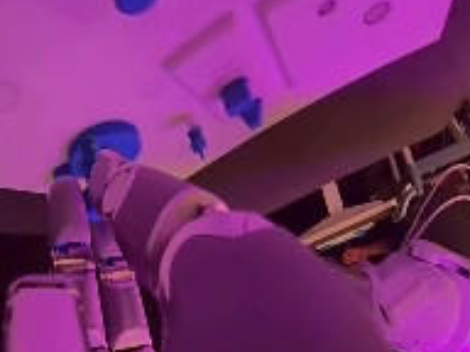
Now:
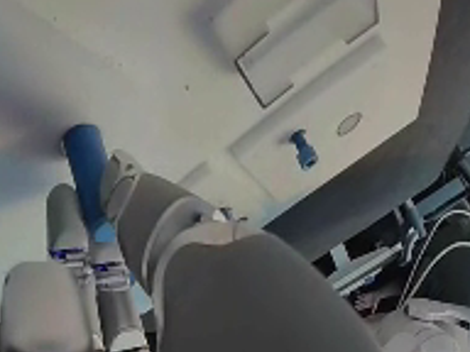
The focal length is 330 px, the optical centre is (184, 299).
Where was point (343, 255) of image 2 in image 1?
[336, 199]
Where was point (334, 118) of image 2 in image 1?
[365, 0]
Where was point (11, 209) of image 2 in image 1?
[21, 15]
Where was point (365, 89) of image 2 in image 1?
out of view
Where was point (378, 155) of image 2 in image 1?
[395, 72]
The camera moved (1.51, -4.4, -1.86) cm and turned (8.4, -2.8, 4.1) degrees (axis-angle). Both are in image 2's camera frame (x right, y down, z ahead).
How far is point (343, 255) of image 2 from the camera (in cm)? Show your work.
Same point in image 1: (336, 199)
Lens distortion: too large to triangulate
Estimated depth ≈ 143.1 cm
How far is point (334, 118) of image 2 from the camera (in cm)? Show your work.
Same point in image 1: (365, 0)
Lens distortion: too large to triangulate
Estimated depth ≈ 21.0 cm
